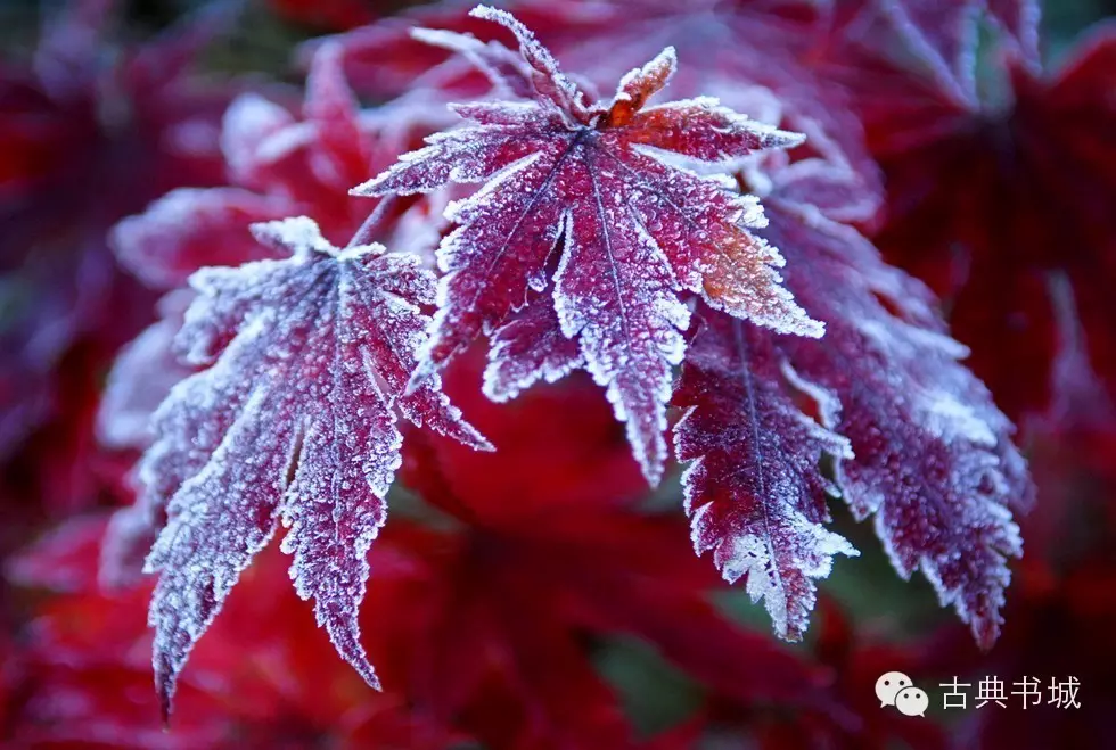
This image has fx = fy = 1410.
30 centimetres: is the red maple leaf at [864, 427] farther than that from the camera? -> no
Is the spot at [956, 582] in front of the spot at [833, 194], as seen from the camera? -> yes
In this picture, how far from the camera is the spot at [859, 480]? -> 13.0 centimetres
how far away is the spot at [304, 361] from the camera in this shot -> 12.9 centimetres
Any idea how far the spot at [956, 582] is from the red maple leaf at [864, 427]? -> 1.6 centimetres
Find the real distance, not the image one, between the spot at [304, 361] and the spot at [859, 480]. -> 5.2 centimetres
